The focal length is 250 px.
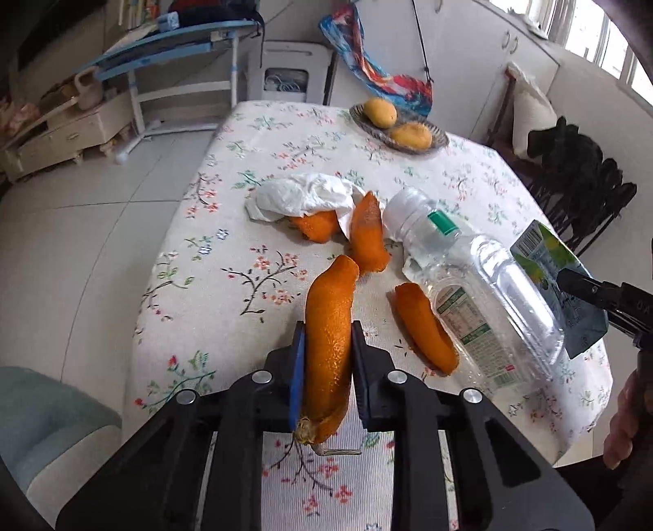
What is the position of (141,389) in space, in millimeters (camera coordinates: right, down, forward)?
(-102, 68, 99)

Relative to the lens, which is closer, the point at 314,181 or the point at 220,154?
the point at 314,181

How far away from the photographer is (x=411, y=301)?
14.7 cm

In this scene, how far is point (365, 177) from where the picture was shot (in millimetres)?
240

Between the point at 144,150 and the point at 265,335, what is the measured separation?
1.33 metres

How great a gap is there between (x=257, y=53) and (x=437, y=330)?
1166 millimetres

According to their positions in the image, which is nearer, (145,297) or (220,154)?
(145,297)

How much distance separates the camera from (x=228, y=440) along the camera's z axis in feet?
0.16

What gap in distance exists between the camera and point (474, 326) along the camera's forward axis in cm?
12.4

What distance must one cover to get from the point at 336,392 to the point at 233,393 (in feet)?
0.14

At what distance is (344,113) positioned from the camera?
32.9 centimetres

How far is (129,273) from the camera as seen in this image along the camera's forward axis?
579 mm

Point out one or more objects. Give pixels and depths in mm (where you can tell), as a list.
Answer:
- crumpled white tissue [306, 196]: 166 mm
- tablecloth [229, 262]: 159 mm
- woven tray [439, 141]: 308 mm
- clear plastic bottle [482, 286]

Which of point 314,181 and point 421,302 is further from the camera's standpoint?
point 314,181

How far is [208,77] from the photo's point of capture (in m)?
0.92

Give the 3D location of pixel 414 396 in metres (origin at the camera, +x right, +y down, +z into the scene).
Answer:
(0.027, 0.040, 0.066)

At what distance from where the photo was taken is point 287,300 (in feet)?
0.49

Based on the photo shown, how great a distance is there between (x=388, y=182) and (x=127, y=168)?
121.6 centimetres
